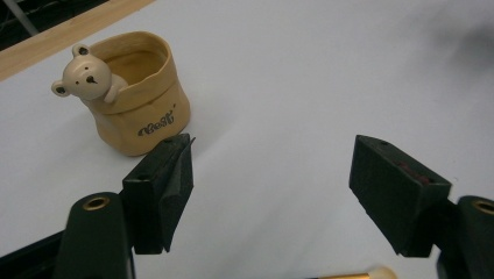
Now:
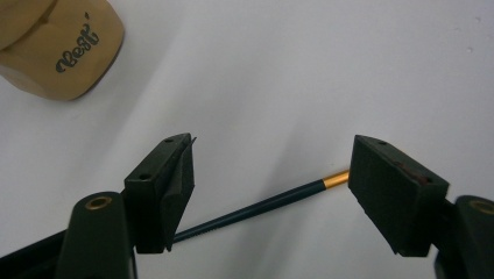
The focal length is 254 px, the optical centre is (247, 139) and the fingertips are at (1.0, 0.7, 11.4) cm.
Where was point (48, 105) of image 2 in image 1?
[113, 155]
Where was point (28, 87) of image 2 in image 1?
[111, 139]
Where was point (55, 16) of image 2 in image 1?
[157, 102]
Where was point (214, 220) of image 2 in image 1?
out of view
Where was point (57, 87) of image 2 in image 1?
[130, 145]
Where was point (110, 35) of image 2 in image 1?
[180, 120]
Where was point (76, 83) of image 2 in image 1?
[143, 145]
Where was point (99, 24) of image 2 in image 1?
[178, 112]
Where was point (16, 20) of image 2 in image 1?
[136, 99]
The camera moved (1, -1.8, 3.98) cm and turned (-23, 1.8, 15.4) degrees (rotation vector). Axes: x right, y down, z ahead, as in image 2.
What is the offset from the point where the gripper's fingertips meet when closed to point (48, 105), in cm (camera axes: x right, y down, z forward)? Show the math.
Match in image 1: (113, 155)
Lens distortion: small
Corrected for the turn = (113, 155) rotated by (23, -1.8, -15.4) degrees = (94, 90)
Shift in x = 94 - 48 = 46 px
Pixels from centre = 94 - 247 = -153 px
Depth = (focal length * move right - pixels from centre * move ahead) / shift = (254 * 1 - (-153) * 3.98) / 46 = (254 - (-608.94)) / 46 = 862.94 / 46 = 18.8 cm
Right of the camera ~ -14.9 cm
Down from the camera ~ -2.6 cm
Offset = (right, down, depth) - fingertips = (-14.9, -2.6, 18.8) - (1.0, 0.7, 11.4) = (-15.9, -3.3, 7.4) cm
Between the fingers? no
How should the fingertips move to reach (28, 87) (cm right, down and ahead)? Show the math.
Match in image 1: (111, 139)
Lens distortion: small
Corrected for the turn = (111, 139) rotated by (23, -1.8, -15.4) degrees = (84, 74)
Shift in x = 84 - 28 = 56 px
Pixels from centre = 84 - 247 = -163 px
Depth = (focal length * move right - pixels from centre * move ahead) / shift = (254 * 1 - (-163) * 3.98) / 56 = (254 - (-648.74)) / 56 = 902.74 / 56 = 16.1 cm
Right of the camera ~ -14.0 cm
Down from the camera ~ -3.4 cm
Offset = (right, down, depth) - fingertips = (-14.0, -3.4, 16.1) - (1.0, 0.7, 11.4) = (-15.0, -4.1, 4.7) cm
Between the fingers? no
